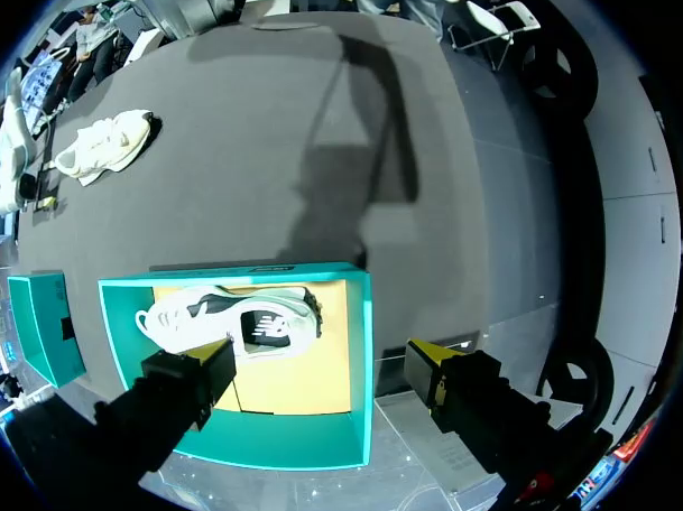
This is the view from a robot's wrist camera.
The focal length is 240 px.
The depth of point x=348, y=436 is 30.9 centimetres.
Measured point to point, point x=522, y=248 and point x=469, y=168 are 103.9 centimetres apart.
The distance between the lens and point x=153, y=232 is 33.6 centimetres.
Point x=469, y=168 has a depth from the camera of 39.9 centimetres.
